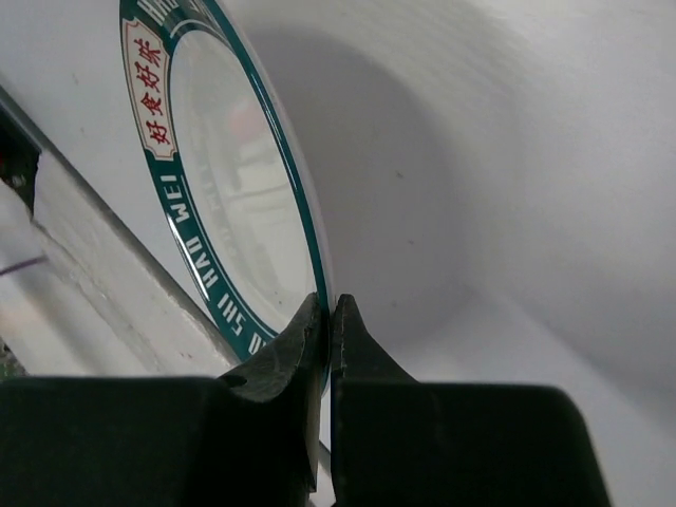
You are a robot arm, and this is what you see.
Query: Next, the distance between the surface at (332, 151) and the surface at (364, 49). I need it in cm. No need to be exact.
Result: approx. 5 centimeters
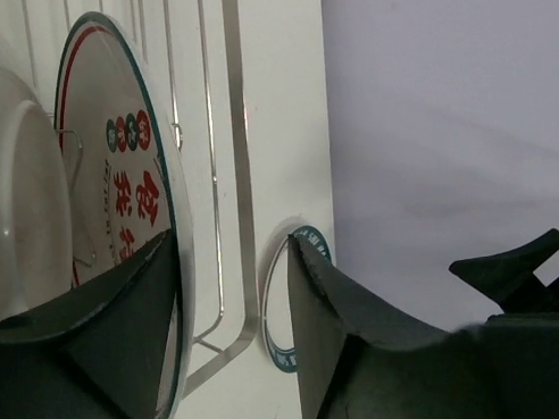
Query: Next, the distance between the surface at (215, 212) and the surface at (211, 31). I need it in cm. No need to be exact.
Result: approx. 19 centimeters
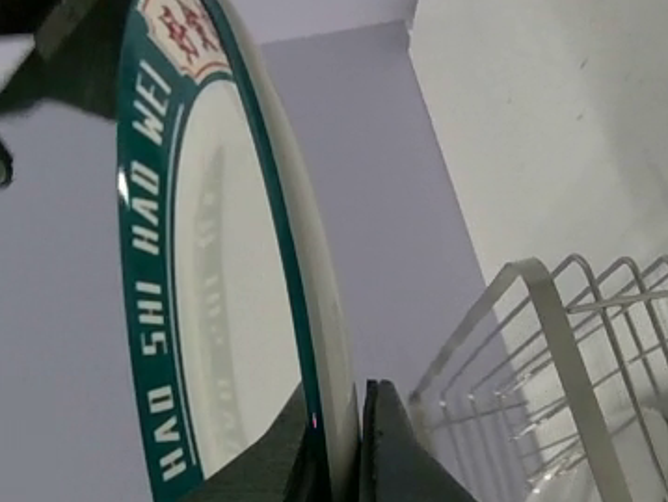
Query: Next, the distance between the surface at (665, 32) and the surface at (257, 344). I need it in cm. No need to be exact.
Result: approx. 30 centimeters
